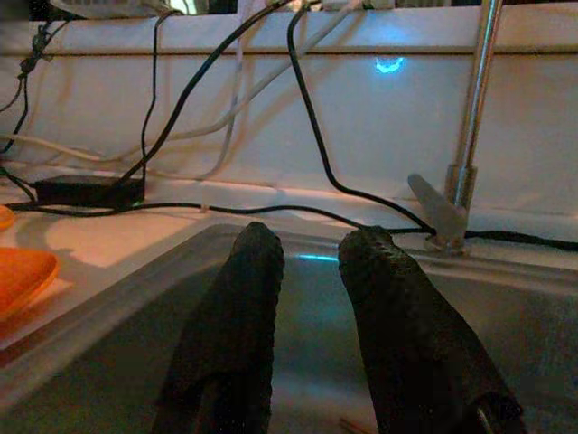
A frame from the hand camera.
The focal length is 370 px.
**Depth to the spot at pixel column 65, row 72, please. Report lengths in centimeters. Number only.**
51.6

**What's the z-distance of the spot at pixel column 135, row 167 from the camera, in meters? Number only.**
0.460

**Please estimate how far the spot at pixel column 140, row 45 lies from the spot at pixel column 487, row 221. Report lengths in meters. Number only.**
0.473

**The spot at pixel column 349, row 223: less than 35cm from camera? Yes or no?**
no

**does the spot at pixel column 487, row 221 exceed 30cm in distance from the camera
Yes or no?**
yes

